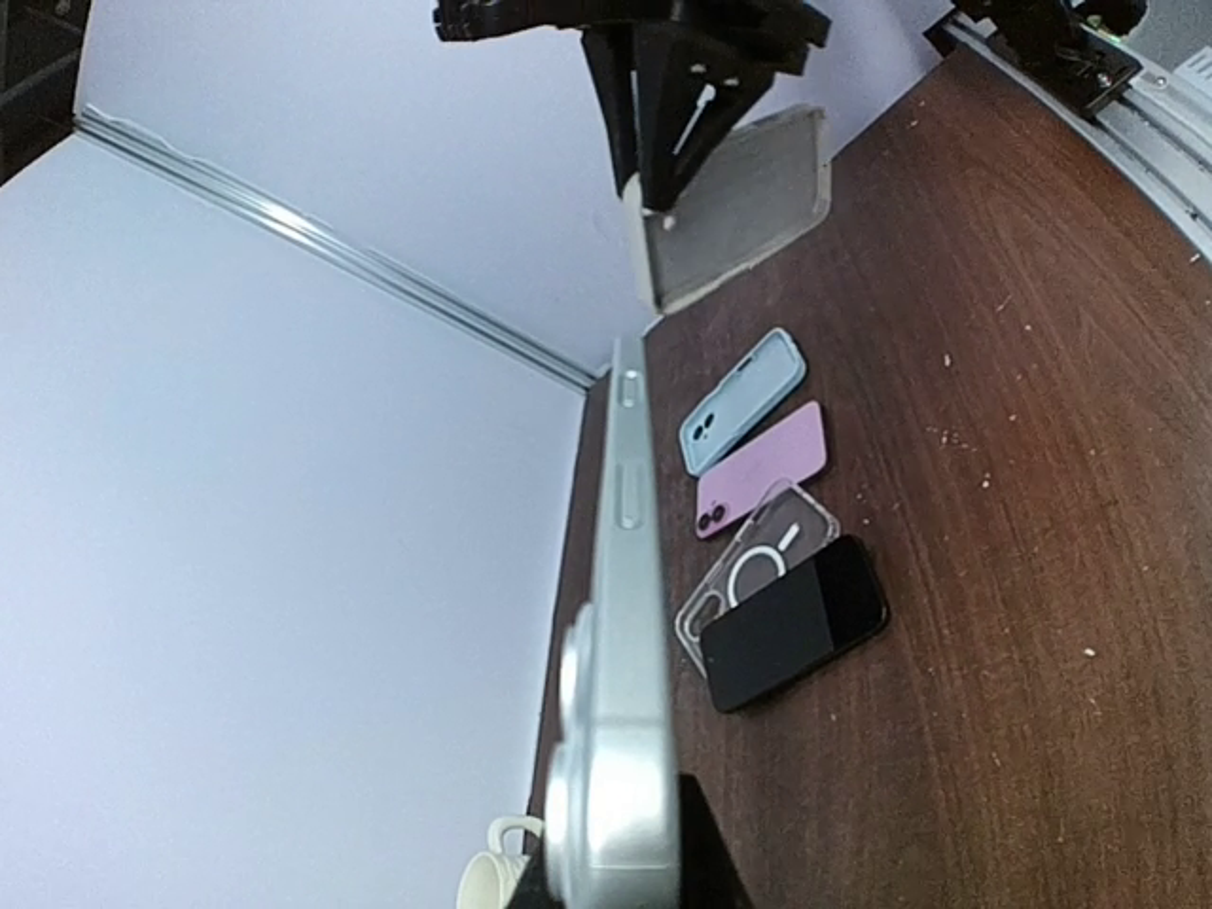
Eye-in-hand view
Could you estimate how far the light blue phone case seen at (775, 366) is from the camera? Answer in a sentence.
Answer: It's roughly 56.0 cm from the lens.
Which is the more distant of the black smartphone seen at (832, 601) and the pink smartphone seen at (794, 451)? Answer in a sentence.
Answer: It's the pink smartphone.
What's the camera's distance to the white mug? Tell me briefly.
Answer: Maybe 46.3 cm.
